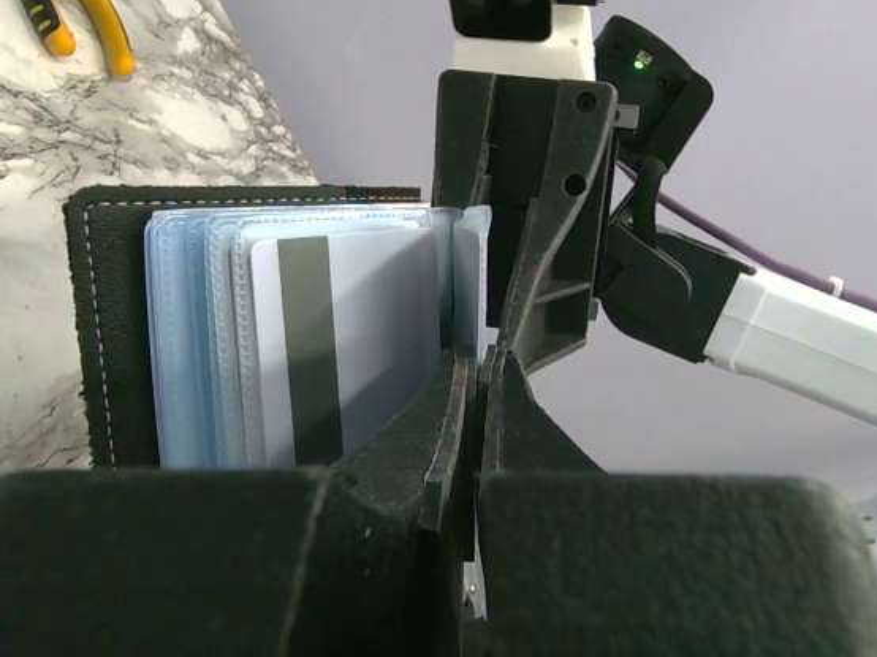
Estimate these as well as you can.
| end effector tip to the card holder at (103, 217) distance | 8.3 centimetres. |
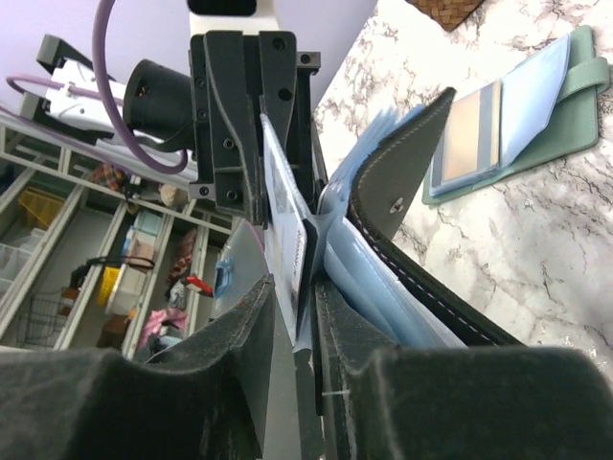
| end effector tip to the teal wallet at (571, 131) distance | 23.6 centimetres. |
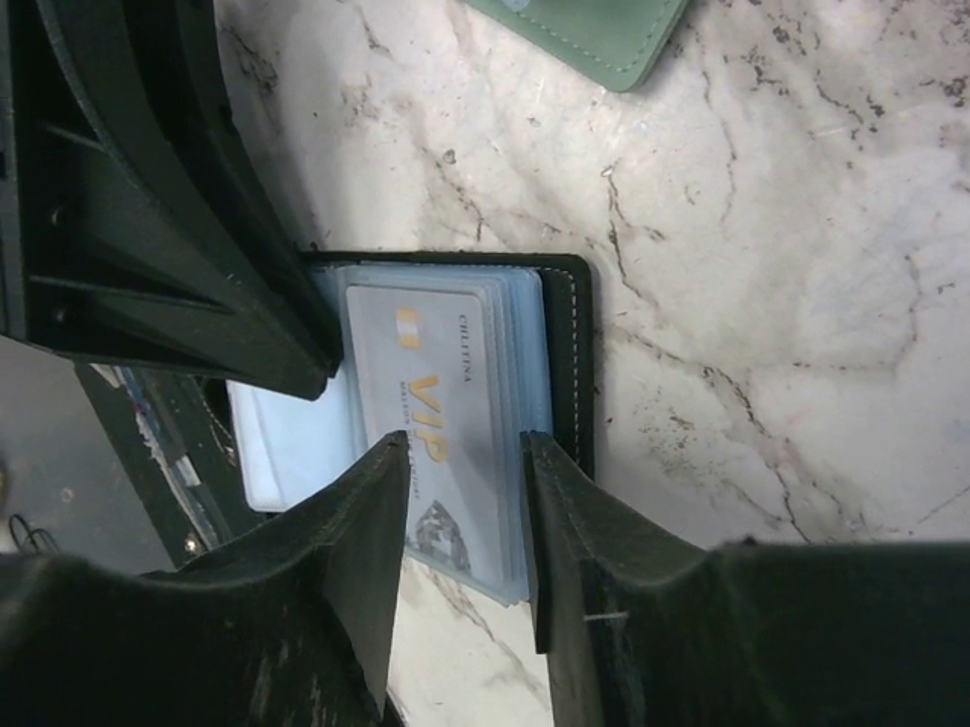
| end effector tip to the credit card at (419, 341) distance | 3.3 centimetres. |
